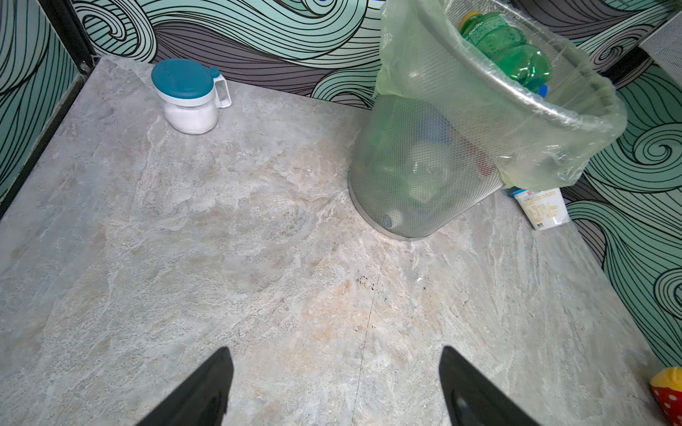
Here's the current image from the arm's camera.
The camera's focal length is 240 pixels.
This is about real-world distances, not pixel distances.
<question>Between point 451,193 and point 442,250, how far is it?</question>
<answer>They're about 7.1 inches apart.</answer>
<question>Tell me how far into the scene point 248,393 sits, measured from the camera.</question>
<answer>About 11.1 inches.</answer>
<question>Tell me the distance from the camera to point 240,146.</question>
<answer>Somewhere near 17.5 inches.</answer>
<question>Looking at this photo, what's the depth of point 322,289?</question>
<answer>Approximately 14.4 inches.</answer>
